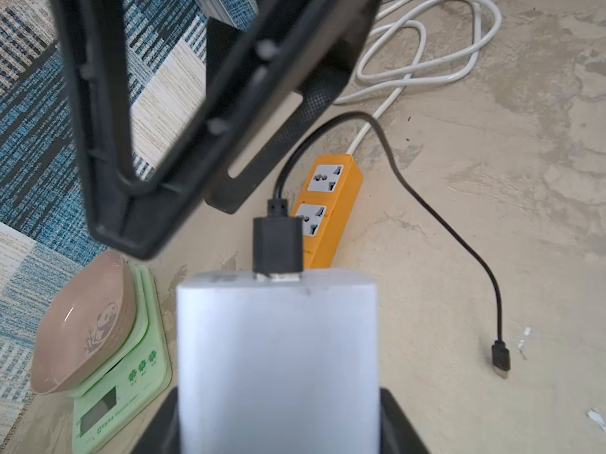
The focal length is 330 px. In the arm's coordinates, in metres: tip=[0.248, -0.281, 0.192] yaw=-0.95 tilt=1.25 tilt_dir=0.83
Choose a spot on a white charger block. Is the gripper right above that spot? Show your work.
White charger block: at (276, 394)
Where the gripper would land: (284, 406)
Error right in the picture ≈ 0.015 m, after correcting for the viewing angle (in raw pixels, the point is left of the landing spot)
Error up in the picture ≈ -0.005 m, after correcting for the viewing angle (in raw pixels, the point is above the landing spot)
Picture right, in the arm's axes = (cos(yaw), sin(yaw)) = (cos(-0.95), sin(-0.95)) = (0.582, -0.813)
Picture up, in the arm's axes = (-sin(yaw), cos(yaw)) = (0.813, 0.582)
Move = error right × picture right + error up × picture up = 0.015 × (0.582, -0.813) + (-0.005) × (0.813, 0.582) = (0.005, -0.015) m
Goal = tip + move = (0.248, -0.281) + (0.005, -0.015) = (0.253, -0.296) m
Length of the move = √(0.005² + (-0.015)²) = 0.016 m
Lined up (within 0.02 m)? 0.016 < 0.02, so yes
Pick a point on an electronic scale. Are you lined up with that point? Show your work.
Electronic scale: at (119, 394)
Where the gripper would land: (284, 406)
Error right in the picture ≈ -0.303 m
Error up in the picture ≈ 0.082 m
Picture right, in the arm's axes = (cos(yaw), sin(yaw)) = (cos(-0.95), sin(-0.95)) = (0.582, -0.813)
Picture up, in the arm's axes = (-sin(yaw), cos(yaw)) = (0.813, 0.582)
Move = error right × picture right + error up × picture up = -0.303 × (0.582, -0.813) + 0.082 × (0.813, 0.582) = (-0.110, 0.294) m
Goal = tip + move = (0.248, -0.281) + (-0.110, 0.294) = (0.138, 0.013) m
Length of the move = √((-0.110)² + 0.294²) = 0.314 m
Lined up (within 0.02 m)? 0.314 ≥ 0.02, so no
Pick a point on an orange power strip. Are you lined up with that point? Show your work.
Orange power strip: at (331, 207)
Where the gripper would land: (284, 406)
Error right in the picture ≈ -0.034 m, after correcting for the viewing angle (in raw pixels, the point is right of the landing spot)
Error up in the picture ≈ 0.203 m
Picture right, in the arm's axes = (cos(yaw), sin(yaw)) = (cos(-0.95), sin(-0.95)) = (0.582, -0.813)
Picture up, in the arm's axes = (-sin(yaw), cos(yaw)) = (0.813, 0.582)
Move = error right × picture right + error up × picture up = -0.034 × (0.582, -0.813) + 0.203 × (0.813, 0.582) = (0.145, 0.146) m
Goal = tip + move = (0.248, -0.281) + (0.145, 0.146) = (0.393, -0.135) m
Length of the move = √(0.145² + 0.146²) = 0.206 m
Lined up (within 0.02 m)? 0.206 ≥ 0.02, so no
